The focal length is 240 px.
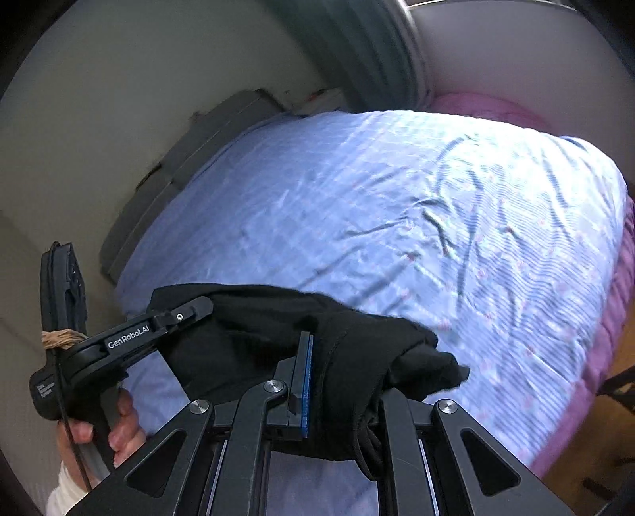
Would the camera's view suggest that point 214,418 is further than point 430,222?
No

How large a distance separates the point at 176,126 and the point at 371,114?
5.039 feet

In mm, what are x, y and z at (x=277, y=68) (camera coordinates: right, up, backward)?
(-366, 1731, -1511)

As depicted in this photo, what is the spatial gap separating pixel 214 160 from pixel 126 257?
93.9cm

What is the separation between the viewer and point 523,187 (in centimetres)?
32.2

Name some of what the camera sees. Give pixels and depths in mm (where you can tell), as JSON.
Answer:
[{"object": "pink cover", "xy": [619, 310]}, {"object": "blue sheet", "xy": [397, 218], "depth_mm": 449}, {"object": "black pants", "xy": [278, 337]}, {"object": "grey headboard", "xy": [179, 179], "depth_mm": 1392}]

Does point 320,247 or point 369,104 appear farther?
point 369,104

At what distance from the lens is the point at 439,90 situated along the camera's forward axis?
107.3 centimetres

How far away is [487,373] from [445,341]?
0.078 meters

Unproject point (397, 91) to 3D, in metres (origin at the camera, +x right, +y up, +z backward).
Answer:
(0.503, 1.196, -1.231)

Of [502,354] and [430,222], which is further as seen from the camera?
[430,222]

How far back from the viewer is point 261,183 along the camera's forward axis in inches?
35.27

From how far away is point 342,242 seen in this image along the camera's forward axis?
1.600 feet

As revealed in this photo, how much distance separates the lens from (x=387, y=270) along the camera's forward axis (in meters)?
0.402

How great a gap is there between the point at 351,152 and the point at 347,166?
7.9cm

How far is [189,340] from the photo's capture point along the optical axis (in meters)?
0.158

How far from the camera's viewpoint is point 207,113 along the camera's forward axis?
138.6cm

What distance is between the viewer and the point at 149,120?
1255 mm
